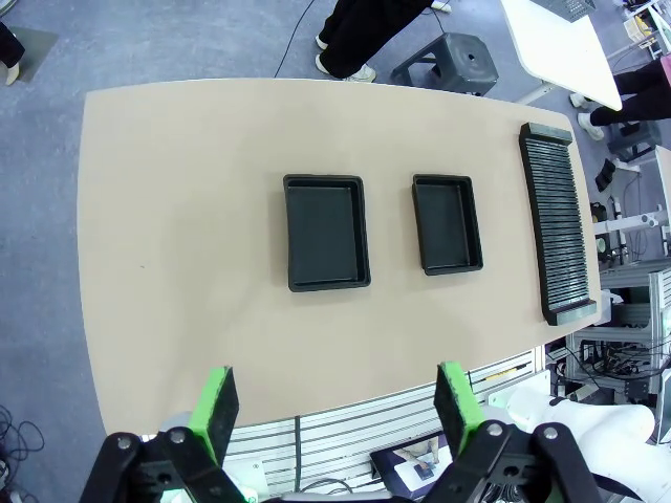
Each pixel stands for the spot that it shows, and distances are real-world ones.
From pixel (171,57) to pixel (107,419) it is 1.49 meters.
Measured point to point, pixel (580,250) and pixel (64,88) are 1.98 meters apart.
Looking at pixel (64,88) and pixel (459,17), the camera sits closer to pixel (64,88).
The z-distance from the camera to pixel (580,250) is 0.83 meters.
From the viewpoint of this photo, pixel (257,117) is 0.62 meters away.
